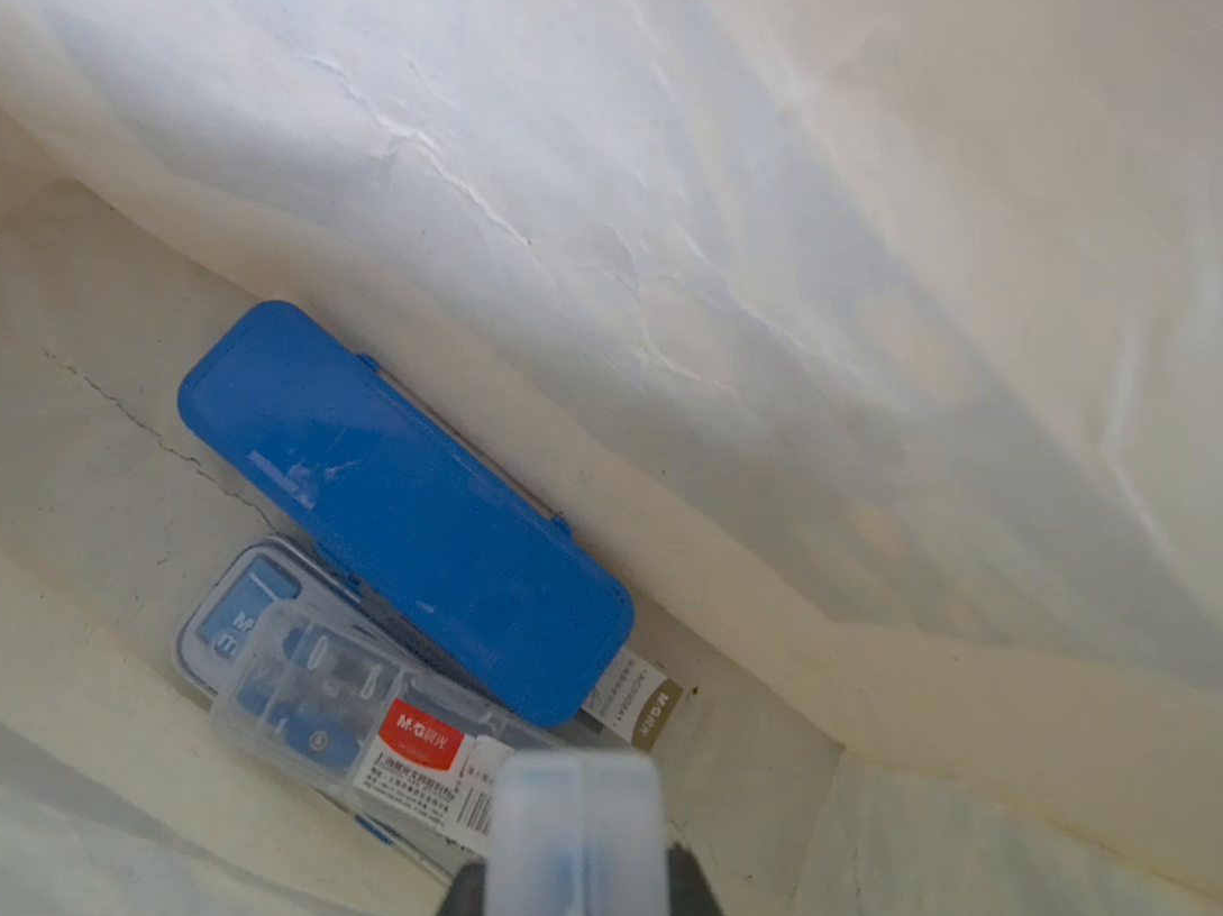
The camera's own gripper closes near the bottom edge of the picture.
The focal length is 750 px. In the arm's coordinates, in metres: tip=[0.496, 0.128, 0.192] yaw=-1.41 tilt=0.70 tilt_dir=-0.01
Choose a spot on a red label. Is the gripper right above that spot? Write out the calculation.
Red label: pixel (421, 736)
Spot straight below the gripper: (578, 894)
Error right in the picture ≈ -0.028 m
Error up in the picture ≈ 0.004 m
Picture right, in the arm's axes = (cos(yaw), sin(yaw)) = (cos(-1.41), sin(-1.41)) = (0.160, -0.987)
Picture up, in the arm's axes = (-sin(yaw), cos(yaw)) = (0.987, 0.160)
Move = error right · picture right + error up · picture up = -0.028 · (0.160, -0.987) + 0.004 · (0.987, 0.160) = (-0.001, 0.028) m
Target = tip + move = (0.496, 0.128) + (-0.001, 0.028) = (0.495, 0.156) m
Distance to move = √((-0.001)² + 0.028²) = 0.028 m
Lined up (within 0.02 m)? 0.028 ≥ 0.02, so no
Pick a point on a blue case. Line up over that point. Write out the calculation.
Blue case: pixel (408, 520)
Spot straight below the gripper: (578, 894)
Error right in the picture ≈ -0.035 m
Error up in the picture ≈ 0.064 m
Picture right, in the arm's axes = (cos(yaw), sin(yaw)) = (cos(-1.41), sin(-1.41)) = (0.160, -0.987)
Picture up, in the arm's axes = (-sin(yaw), cos(yaw)) = (0.987, 0.160)
Move = error right · picture right + error up · picture up = -0.035 · (0.160, -0.987) + 0.064 · (0.987, 0.160) = (0.058, 0.045) m
Target = tip + move = (0.496, 0.128) + (0.058, 0.045) = (0.554, 0.173) m
Distance to move = √(0.058² + 0.045²) = 0.073 m
Lined up to begin with (within 0.02 m)? 0.073 ≥ 0.02, so no
